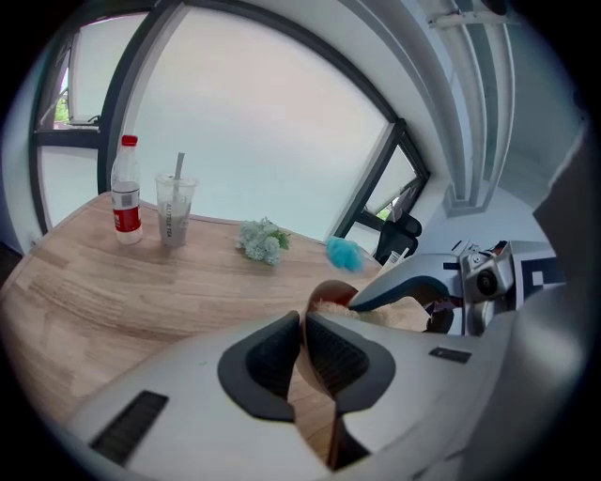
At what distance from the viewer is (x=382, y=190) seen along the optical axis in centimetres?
142.1

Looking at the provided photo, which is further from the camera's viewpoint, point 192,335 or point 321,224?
point 321,224

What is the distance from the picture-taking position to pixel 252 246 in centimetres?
34.9

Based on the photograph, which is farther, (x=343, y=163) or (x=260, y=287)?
(x=343, y=163)

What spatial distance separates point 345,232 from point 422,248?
46.09 inches

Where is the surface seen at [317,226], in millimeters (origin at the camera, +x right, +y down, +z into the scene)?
(154, -84, 1159)

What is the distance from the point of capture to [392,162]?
1.172m

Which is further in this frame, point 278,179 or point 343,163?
point 343,163

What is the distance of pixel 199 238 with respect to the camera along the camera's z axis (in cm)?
33.0

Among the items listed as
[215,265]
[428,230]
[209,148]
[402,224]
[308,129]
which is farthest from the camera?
[428,230]

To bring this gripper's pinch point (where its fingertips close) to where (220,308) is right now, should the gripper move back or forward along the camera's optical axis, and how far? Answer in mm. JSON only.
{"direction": "forward", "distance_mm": 103}

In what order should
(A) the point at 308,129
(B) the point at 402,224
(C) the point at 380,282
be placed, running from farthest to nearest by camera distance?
(B) the point at 402,224 > (A) the point at 308,129 > (C) the point at 380,282

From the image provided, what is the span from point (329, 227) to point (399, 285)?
45.05 inches

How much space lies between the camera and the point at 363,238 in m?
1.493

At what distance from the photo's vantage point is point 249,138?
0.622m

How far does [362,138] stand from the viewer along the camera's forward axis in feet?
2.814

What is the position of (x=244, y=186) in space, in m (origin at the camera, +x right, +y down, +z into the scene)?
(-0.313, -0.290, 0.755)

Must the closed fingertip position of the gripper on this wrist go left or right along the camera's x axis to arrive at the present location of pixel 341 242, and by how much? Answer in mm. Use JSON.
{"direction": "right", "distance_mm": 168}

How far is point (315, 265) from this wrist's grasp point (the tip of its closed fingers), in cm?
37.9

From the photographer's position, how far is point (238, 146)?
62.3cm

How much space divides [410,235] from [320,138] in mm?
1144

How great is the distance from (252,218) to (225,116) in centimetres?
59.4

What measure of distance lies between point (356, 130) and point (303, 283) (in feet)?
3.419

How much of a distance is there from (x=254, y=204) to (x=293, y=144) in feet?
1.404

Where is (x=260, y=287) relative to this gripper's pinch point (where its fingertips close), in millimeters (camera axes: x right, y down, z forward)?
(-94, 60, 187)

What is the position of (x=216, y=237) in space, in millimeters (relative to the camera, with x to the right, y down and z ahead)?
(-235, 1, 368)

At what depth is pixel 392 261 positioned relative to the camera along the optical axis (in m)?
0.509
